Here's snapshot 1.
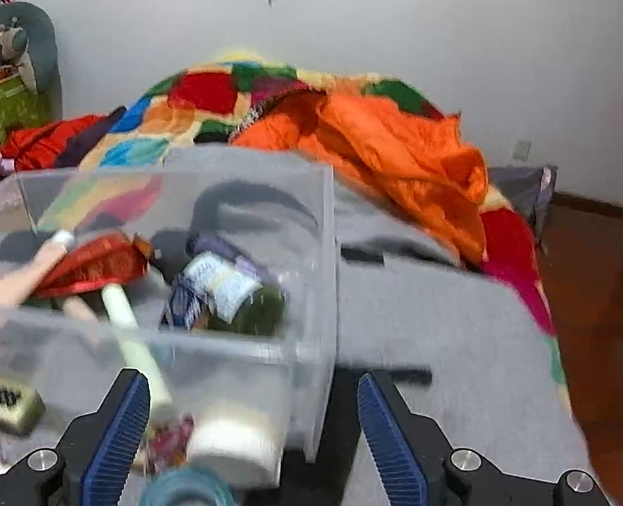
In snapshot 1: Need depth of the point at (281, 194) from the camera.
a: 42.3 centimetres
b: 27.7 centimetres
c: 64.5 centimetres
b: 27.7 centimetres
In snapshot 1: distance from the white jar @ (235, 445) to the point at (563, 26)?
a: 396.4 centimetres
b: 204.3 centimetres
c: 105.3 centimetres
b: 204.3 centimetres
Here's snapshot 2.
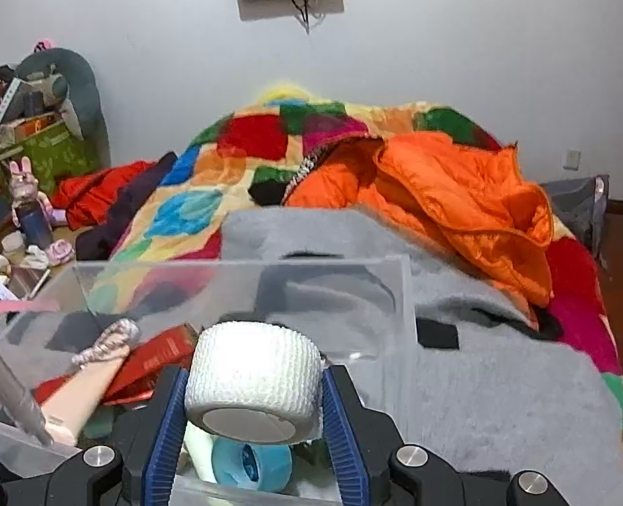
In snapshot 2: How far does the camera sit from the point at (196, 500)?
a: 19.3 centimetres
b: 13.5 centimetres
b: 13.5 centimetres
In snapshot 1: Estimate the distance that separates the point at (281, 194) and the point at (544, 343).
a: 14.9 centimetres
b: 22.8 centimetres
b: 22.8 centimetres
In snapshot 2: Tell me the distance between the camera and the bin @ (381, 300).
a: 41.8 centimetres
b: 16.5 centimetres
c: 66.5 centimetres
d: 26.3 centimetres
d: 26.3 centimetres
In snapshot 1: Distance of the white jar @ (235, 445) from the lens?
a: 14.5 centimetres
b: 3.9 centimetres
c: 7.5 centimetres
a: 14.5 centimetres
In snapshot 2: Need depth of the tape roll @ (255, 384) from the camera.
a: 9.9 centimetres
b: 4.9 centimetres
a: 9.9 centimetres
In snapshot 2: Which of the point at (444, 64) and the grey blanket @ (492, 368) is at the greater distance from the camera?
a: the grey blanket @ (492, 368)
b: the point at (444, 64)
b: the point at (444, 64)
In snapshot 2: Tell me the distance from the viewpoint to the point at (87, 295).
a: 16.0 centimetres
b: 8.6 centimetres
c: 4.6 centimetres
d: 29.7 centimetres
d: 29.7 centimetres
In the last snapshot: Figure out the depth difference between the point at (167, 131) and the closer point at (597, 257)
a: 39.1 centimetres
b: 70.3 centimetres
a: 39.1 centimetres
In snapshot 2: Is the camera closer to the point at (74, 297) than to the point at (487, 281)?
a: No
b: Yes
b: Yes
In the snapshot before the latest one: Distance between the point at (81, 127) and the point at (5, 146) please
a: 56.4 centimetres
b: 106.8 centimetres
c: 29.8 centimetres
c: 29.8 centimetres
